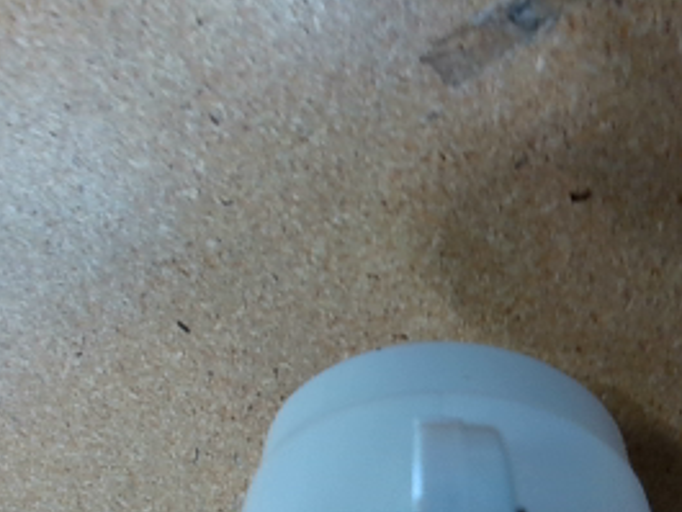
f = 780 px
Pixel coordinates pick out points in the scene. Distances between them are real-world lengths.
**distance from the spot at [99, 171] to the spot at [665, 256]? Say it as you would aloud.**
Fifteen centimetres

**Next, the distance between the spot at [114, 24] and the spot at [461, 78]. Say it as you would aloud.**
Eight centimetres

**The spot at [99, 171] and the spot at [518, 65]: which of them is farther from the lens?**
The spot at [99, 171]

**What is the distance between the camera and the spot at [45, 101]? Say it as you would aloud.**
Twenty-one centimetres

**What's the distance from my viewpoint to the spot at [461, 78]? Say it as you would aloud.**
Eighteen centimetres

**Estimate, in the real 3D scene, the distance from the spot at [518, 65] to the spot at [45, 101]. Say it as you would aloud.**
Twelve centimetres

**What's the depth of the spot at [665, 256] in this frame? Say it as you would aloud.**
Twenty centimetres

